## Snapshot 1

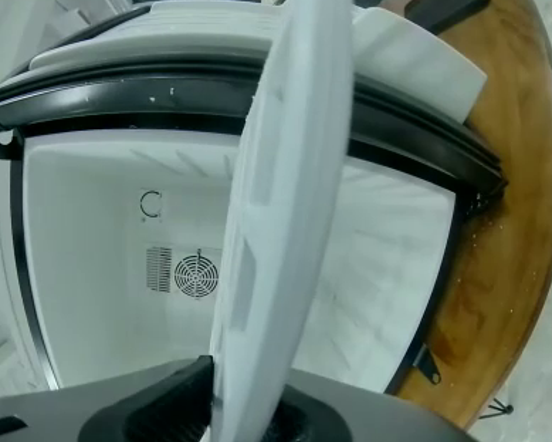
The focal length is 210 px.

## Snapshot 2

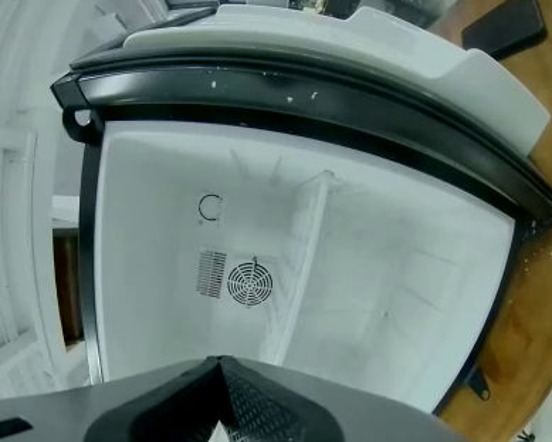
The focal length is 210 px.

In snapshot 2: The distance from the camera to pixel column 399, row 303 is 33.4 centimetres.
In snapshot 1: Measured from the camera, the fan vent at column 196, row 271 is 34.7 centimetres away.
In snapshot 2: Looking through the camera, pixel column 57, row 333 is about 106.5 centimetres away.
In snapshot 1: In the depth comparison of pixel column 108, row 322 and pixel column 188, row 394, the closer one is pixel column 188, row 394.
